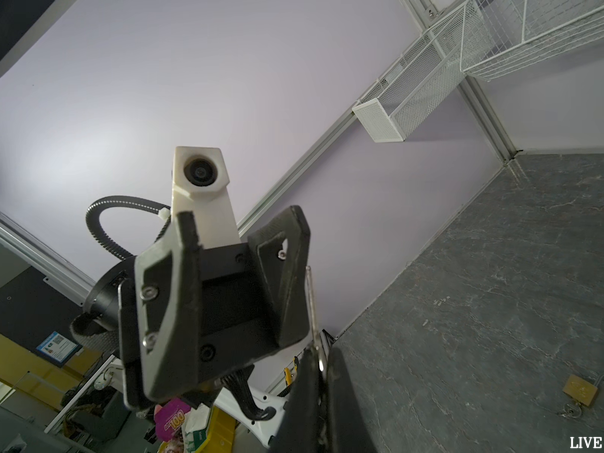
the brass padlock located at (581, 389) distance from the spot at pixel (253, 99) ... 72.5 cm
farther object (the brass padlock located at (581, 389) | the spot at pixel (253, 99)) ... The spot at pixel (253, 99)
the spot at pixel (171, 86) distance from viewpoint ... 59.2 cm
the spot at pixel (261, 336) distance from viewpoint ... 14.7 cm
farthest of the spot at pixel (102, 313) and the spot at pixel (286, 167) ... The spot at pixel (286, 167)
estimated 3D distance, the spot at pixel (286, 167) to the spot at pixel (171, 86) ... 30.8 cm
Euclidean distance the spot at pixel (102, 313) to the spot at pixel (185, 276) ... 16.6 cm
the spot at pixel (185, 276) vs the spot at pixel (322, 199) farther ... The spot at pixel (322, 199)
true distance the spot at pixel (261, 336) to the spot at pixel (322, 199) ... 54.0 cm
